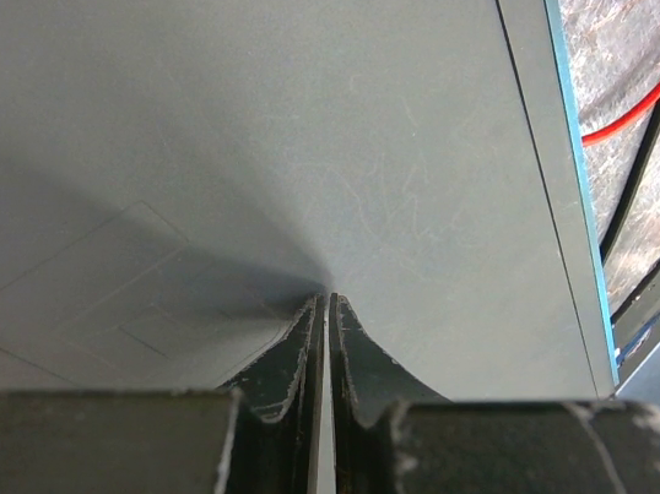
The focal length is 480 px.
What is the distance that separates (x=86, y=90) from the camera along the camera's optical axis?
0.306 ft

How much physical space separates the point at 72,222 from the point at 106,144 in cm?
2.0

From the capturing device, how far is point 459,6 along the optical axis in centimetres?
12.2

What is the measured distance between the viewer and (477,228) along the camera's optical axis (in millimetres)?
172

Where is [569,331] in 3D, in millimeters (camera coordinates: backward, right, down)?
(-259, 130, 46)

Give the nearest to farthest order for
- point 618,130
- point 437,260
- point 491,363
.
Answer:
point 437,260 < point 491,363 < point 618,130

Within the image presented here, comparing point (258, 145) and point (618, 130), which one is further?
point (618, 130)

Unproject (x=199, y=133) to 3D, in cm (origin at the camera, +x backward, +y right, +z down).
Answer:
(-10.8, -2.9, -2.6)

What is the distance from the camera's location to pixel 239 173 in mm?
117

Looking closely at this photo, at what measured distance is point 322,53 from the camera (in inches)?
4.37

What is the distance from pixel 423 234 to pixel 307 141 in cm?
5.8

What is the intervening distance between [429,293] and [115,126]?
0.122 m

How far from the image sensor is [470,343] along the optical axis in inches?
8.40

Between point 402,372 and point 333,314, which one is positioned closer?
point 402,372

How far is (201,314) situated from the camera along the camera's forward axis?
0.137 m

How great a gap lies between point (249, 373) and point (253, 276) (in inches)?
2.07

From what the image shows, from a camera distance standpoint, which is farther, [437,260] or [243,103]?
[437,260]

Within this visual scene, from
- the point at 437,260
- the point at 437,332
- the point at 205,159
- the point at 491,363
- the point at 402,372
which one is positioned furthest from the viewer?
the point at 491,363

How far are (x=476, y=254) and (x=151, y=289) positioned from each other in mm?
116

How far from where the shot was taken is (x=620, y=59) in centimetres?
24.9

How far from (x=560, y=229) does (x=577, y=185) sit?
0.019 m

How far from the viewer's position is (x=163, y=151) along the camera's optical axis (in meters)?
0.106

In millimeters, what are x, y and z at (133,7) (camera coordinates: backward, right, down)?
(-90, -37, -45)
